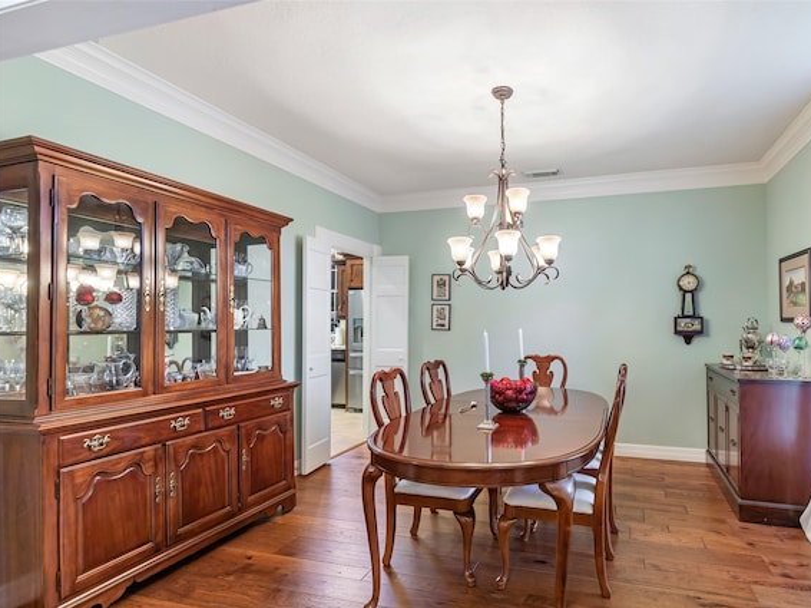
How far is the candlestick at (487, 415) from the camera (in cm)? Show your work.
Endpoints: (490, 371), (485, 431)
Real size ≈ 30.3 cm
Size in pixels = √((490 − 485)² + (431 − 371)²) = 60 px
Focal length ≈ 490 px
Depth = focal length × real size ÷ size in pixels = 490 × 30.3 ÷ 60 = 247.4 cm
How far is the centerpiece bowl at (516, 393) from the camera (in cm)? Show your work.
Endpoints: (489, 395), (536, 395)
Real size ≈ 26.9 cm
Size in pixels = 536 − 489 = 47 px
Depth = focal length × real size ÷ size in pixels = 490 × 26.9 ÷ 47 = 280.4 cm
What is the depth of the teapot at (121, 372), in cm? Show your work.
Endpoints: (120, 354), (120, 390)
Real size ≈ 17.3 cm
Size in pixels = 390 − 354 = 36 px
Depth = focal length × real size ÷ size in pixels = 490 × 17.3 ÷ 36 = 235.5 cm
